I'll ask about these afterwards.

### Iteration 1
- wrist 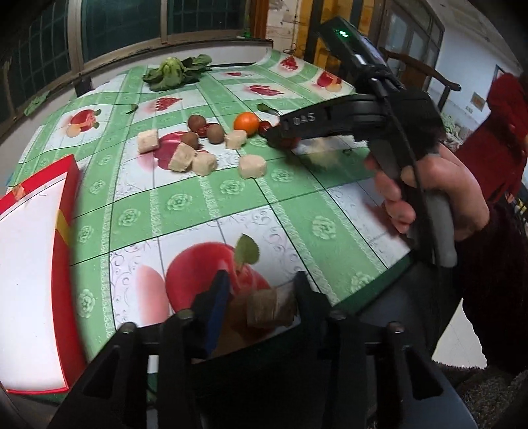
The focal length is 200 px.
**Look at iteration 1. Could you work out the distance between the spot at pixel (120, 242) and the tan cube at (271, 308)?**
4.9in


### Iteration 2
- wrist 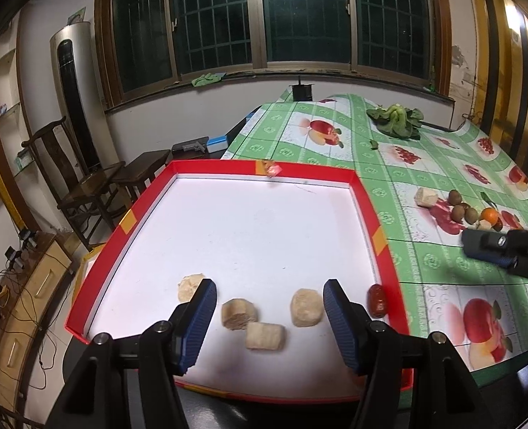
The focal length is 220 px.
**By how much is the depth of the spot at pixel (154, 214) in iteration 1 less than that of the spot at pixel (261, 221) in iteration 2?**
3.3in

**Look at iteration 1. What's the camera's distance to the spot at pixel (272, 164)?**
8.1in

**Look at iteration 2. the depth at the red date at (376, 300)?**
5.7in

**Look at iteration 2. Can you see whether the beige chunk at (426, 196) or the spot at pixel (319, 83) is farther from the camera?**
the spot at pixel (319, 83)

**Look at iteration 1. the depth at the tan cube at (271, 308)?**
4.1in

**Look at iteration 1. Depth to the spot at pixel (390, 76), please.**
3.3in

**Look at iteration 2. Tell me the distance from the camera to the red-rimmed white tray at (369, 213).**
8.5in

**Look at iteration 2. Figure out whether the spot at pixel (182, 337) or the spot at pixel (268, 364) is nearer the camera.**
the spot at pixel (182, 337)

